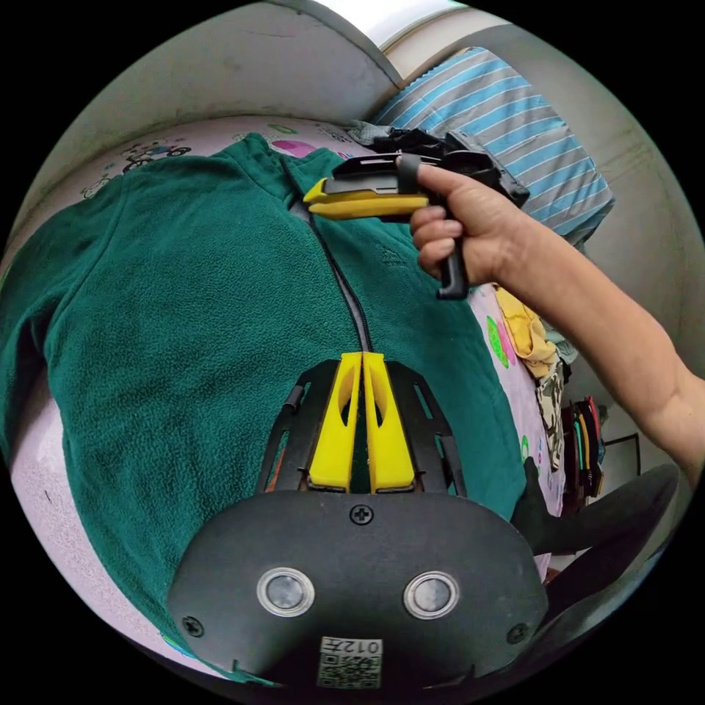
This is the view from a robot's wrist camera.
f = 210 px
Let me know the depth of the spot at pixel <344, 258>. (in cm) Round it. 22
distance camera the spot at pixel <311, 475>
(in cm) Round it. 6
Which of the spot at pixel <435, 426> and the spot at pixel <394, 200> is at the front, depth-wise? spot at pixel <435, 426>
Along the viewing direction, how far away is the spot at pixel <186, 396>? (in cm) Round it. 10
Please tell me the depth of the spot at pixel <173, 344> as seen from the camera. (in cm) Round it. 10
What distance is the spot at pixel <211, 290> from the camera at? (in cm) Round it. 13
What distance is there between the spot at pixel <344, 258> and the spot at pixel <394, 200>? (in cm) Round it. 9
